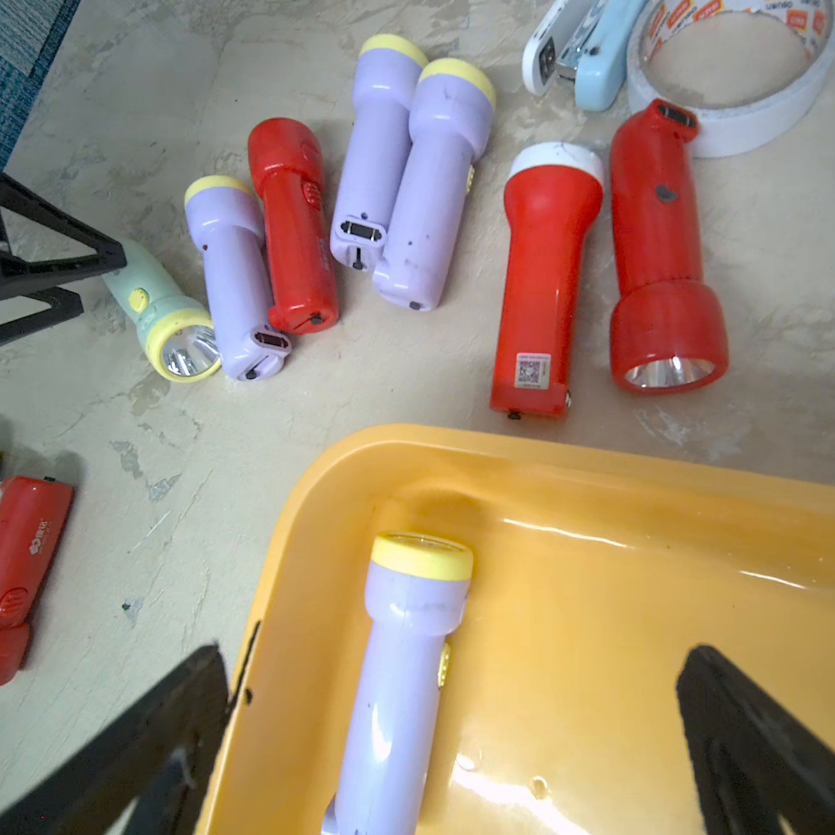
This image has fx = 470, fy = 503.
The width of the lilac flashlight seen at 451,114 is 3.5 cm.
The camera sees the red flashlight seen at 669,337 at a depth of 18.7 cm.
